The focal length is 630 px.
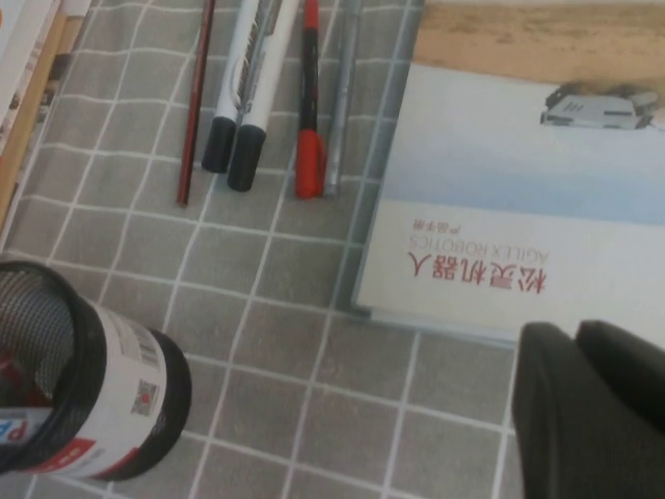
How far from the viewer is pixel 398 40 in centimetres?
38.2

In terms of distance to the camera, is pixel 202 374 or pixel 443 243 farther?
pixel 202 374

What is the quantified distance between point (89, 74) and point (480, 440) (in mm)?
360

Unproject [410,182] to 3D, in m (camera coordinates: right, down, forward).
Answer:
(0.045, -0.038, 0.323)

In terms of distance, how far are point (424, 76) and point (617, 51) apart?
9.6 cm

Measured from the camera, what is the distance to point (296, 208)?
0.361 m

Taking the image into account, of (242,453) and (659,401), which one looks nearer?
(659,401)

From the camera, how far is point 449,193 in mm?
315

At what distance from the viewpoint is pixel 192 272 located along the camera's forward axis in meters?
0.365

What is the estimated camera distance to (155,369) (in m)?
0.313

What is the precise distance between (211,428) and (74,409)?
0.292 ft

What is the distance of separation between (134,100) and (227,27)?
8.0 cm

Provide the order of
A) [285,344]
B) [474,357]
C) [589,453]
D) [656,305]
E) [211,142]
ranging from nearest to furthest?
1. [589,453]
2. [656,305]
3. [474,357]
4. [285,344]
5. [211,142]

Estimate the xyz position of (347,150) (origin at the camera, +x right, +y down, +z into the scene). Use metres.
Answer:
(0.014, -0.062, 0.364)

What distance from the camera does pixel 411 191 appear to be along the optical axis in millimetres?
321

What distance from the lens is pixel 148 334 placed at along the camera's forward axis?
1.070 feet

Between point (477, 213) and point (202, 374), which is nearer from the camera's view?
point (477, 213)

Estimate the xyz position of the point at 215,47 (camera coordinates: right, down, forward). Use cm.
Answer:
(-7.3, -14.2, 42.7)

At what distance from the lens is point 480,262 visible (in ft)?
0.978

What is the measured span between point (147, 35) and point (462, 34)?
228 mm

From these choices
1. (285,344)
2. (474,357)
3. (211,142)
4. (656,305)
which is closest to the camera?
(656,305)

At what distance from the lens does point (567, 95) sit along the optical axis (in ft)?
1.039

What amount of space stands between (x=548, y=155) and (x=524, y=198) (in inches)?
0.99
